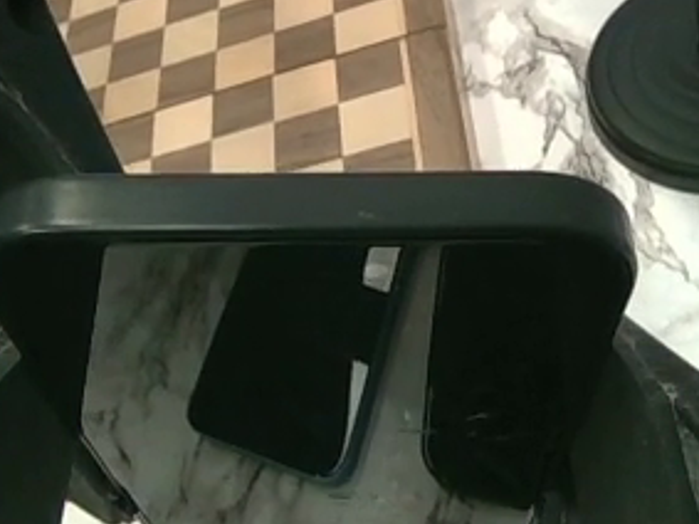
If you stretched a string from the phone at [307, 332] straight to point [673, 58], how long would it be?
318 millimetres
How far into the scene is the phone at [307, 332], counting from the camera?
112 millimetres
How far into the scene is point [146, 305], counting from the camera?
107 millimetres
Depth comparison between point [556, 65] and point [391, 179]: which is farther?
point [556, 65]
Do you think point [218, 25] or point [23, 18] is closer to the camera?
point [23, 18]
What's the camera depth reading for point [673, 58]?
385 millimetres
